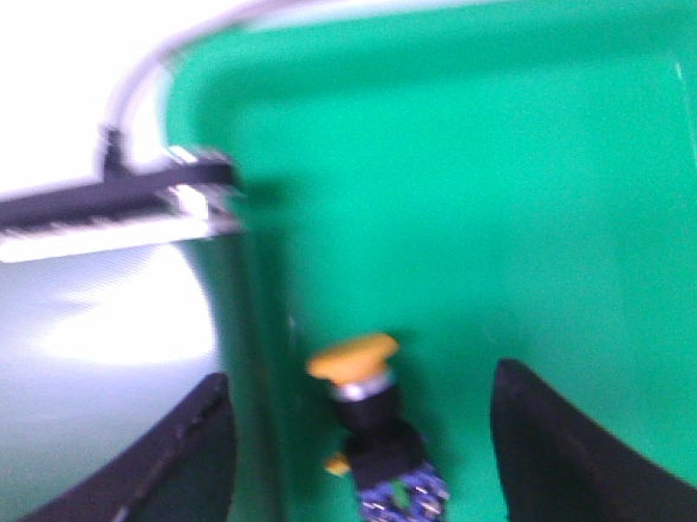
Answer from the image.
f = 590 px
camera to the surface at (560, 215) distance pls
(in cm)
Depth: 27.2 centimetres.

What's the z-distance of the surface at (487, 376) from the camera? (in cm)
It's roughly 26.6 centimetres from the lens.

Is the surface at (90, 492) in front of the surface at (378, 489), as seen from the camera? (yes/no)
yes

